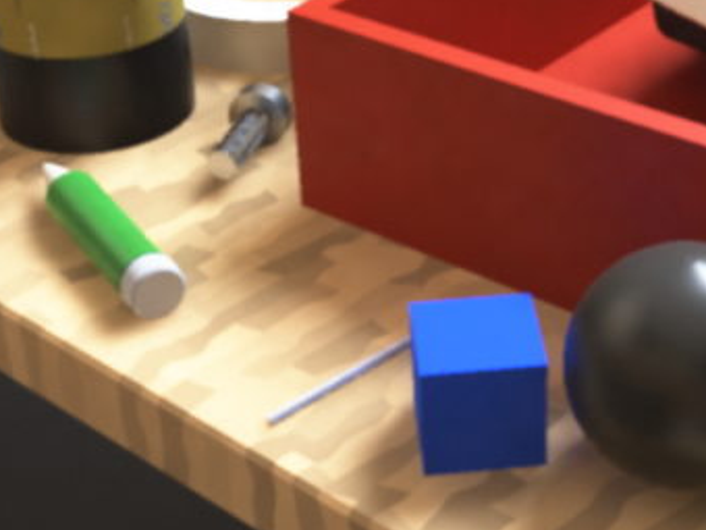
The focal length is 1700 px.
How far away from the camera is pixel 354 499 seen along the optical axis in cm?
47.0

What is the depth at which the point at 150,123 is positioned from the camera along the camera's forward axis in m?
0.649

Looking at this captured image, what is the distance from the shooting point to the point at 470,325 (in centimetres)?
47.6

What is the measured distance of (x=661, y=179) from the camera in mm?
491

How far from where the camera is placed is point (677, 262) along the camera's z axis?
43.9 cm
